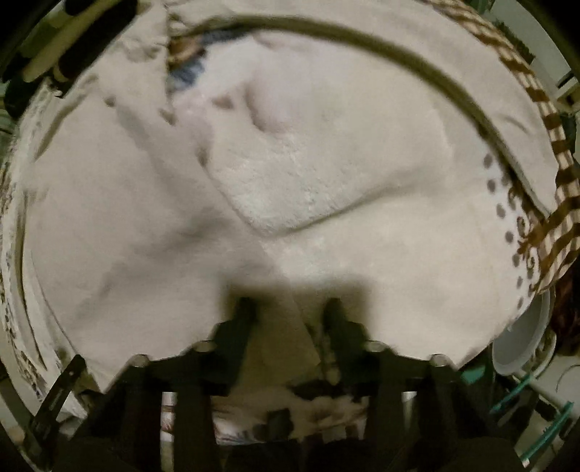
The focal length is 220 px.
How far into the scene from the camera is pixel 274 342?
0.10 m

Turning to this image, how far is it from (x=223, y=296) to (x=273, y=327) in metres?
0.03

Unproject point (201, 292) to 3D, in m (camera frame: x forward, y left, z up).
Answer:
(0.114, 0.046, -0.027)

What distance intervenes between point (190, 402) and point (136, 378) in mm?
24

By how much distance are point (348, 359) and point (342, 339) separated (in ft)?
0.04

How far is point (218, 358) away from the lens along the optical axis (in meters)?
0.07

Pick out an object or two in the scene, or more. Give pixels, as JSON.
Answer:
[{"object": "brown checked blanket strip", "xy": [558, 203]}, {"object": "white basin", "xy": [522, 345]}, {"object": "shirt", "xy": [120, 225]}]

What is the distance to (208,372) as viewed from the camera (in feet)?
0.20

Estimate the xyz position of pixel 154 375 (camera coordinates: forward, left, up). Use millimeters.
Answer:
(55, 44, -45)

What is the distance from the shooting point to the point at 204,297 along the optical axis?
114 mm

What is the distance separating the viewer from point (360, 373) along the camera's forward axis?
0.06m

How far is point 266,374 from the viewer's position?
0.332ft

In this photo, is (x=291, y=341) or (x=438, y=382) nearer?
(x=438, y=382)

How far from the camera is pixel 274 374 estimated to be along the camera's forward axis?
10.1 cm

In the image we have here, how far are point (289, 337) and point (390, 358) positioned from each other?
0.181ft

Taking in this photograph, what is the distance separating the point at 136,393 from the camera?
45 mm
